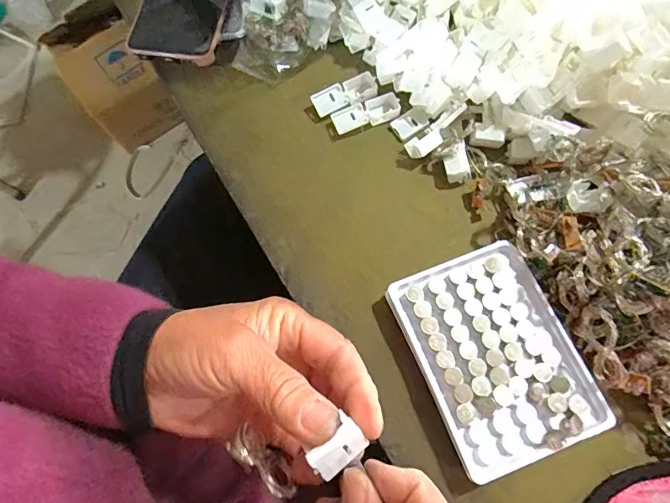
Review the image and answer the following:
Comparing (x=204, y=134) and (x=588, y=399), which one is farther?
(x=204, y=134)

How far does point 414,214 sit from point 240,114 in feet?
0.56

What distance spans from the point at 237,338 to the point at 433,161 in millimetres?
214

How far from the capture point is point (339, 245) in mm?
333

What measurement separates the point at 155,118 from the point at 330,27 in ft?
3.07

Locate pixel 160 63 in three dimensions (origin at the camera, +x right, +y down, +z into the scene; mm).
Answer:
(-150, -162, 385)

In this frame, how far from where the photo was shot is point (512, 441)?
0.27m

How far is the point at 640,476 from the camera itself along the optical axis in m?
0.27

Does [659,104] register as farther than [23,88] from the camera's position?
No

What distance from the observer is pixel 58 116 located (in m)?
1.20

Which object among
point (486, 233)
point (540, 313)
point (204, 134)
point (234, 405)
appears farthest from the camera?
point (204, 134)

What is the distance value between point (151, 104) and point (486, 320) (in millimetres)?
1091

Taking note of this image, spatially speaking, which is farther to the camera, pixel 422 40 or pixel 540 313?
pixel 422 40

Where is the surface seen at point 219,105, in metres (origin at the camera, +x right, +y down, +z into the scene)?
(-0.098, -0.124, 0.380)

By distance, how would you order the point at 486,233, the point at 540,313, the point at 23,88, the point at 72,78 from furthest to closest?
the point at 23,88 > the point at 72,78 > the point at 486,233 > the point at 540,313

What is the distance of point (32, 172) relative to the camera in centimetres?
123.7

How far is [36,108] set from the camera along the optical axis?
1.21 metres

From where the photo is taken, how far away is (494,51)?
33.8 centimetres

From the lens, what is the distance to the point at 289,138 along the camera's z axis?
36.8 centimetres

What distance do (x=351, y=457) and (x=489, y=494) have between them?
0.394ft

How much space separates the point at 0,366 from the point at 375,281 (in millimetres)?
227

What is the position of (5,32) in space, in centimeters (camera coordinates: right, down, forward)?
(-106.8, -70.9, 144.9)

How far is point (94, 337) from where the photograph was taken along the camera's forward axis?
0.765ft
